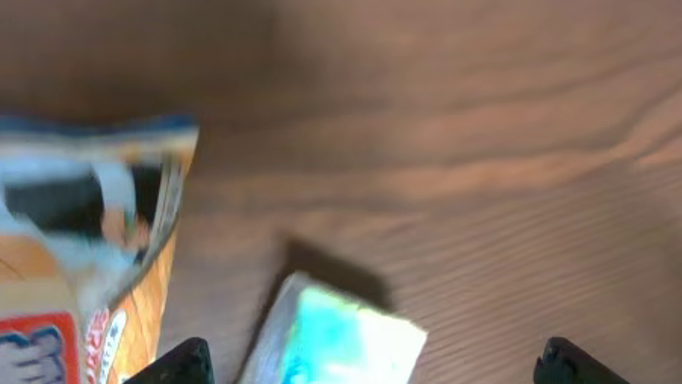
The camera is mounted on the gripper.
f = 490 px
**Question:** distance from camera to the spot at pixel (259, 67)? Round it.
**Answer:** ~8 inches

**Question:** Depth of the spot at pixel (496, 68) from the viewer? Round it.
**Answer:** ~9 inches

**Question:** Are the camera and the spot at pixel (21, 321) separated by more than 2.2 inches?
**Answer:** yes

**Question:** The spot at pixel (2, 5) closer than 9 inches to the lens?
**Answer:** yes

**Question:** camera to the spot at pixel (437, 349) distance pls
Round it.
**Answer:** ~8 inches

